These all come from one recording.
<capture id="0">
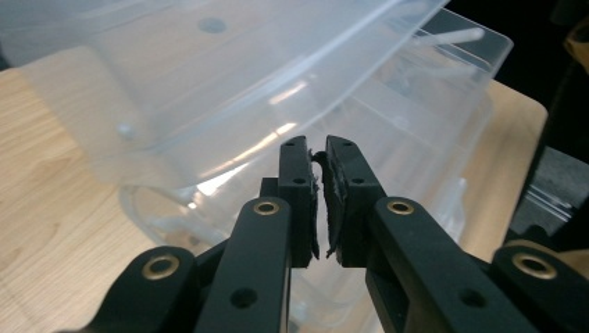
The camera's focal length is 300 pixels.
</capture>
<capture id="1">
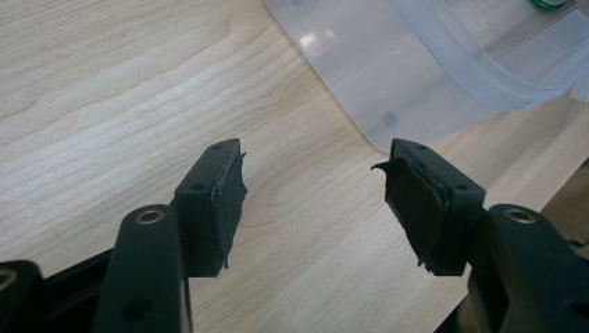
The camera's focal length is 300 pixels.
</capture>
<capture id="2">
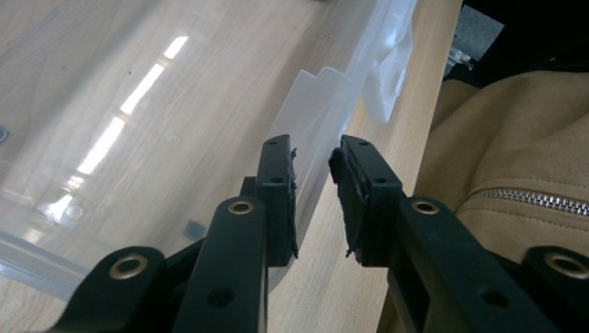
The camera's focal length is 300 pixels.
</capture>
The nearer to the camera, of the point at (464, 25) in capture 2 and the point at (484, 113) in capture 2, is the point at (484, 113) in capture 2.
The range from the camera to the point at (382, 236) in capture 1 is 8 inches.
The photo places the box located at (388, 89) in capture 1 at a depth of 9 inches.
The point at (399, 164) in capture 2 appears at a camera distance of 9 inches.
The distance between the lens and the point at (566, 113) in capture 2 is 9 inches.
